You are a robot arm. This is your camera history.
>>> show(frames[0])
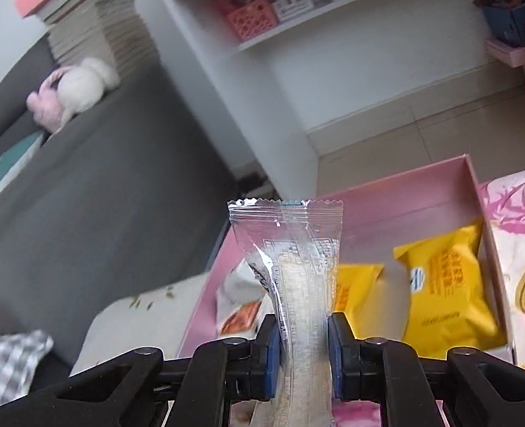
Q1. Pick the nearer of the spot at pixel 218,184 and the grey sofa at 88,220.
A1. Of the grey sofa at 88,220 and the spot at pixel 218,184, the one nearer the lens is the grey sofa at 88,220.

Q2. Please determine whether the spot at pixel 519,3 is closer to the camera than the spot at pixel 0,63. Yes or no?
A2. yes

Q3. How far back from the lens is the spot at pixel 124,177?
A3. The z-distance from the camera to the spot at pixel 124,177 is 32.2 in.

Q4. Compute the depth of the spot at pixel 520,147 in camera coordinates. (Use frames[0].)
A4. In camera coordinates, the spot at pixel 520,147 has a depth of 32.4 in.

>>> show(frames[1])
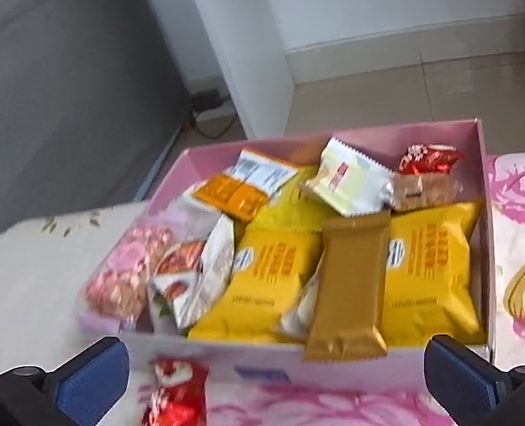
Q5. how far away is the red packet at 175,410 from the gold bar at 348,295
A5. From the gold bar at 348,295 to the red packet at 175,410 it is 4.6 in.

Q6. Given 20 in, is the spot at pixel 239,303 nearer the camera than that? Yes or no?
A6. yes

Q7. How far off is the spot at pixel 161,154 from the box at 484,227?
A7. The vector from the box at 484,227 to the spot at pixel 161,154 has a length of 35.7 in.

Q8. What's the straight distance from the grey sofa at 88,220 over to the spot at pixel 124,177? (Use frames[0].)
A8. Between the grey sofa at 88,220 and the spot at pixel 124,177, the distance is 5.9 in.

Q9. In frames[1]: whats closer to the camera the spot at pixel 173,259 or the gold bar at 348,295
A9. Comparing the spot at pixel 173,259 with the gold bar at 348,295, the nearer to the camera is the gold bar at 348,295.

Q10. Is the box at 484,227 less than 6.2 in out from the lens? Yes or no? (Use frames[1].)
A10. no

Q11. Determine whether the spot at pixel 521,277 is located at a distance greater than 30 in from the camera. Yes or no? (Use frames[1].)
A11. no

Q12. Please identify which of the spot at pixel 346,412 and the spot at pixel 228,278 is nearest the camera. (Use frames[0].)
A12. Between the spot at pixel 346,412 and the spot at pixel 228,278, the one that comes first in depth is the spot at pixel 346,412.

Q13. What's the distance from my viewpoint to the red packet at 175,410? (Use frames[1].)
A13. The distance between the lens and the red packet at 175,410 is 10.6 in.

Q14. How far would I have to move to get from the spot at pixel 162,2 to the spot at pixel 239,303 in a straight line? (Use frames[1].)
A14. In the real scene, the spot at pixel 162,2 and the spot at pixel 239,303 are separated by 40.4 in, point to point.

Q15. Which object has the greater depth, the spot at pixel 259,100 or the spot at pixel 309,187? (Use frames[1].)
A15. Of the spot at pixel 259,100 and the spot at pixel 309,187, the one sitting further away is the spot at pixel 259,100.

